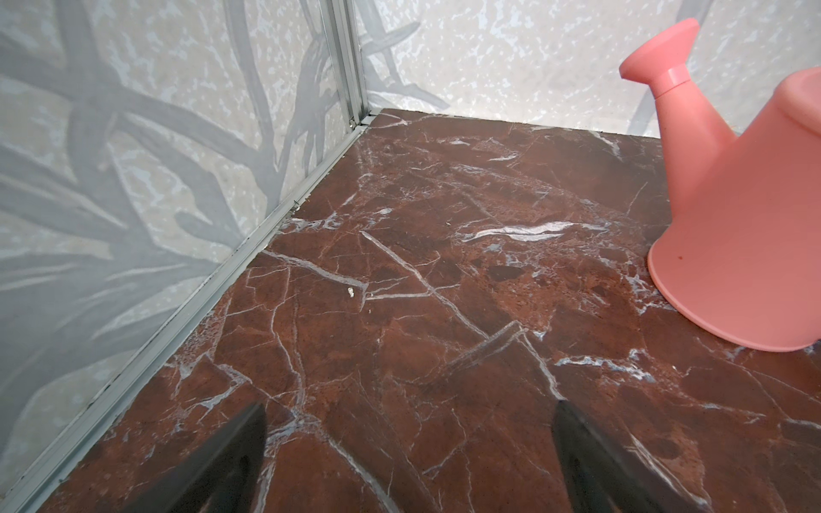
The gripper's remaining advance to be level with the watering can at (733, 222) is 3.3 inches.
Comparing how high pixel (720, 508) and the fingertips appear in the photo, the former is lower.
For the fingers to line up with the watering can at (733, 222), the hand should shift 6.9 inches to the right.
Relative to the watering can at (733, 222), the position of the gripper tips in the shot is lower.
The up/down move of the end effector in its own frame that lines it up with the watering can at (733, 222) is 1.3 inches up.
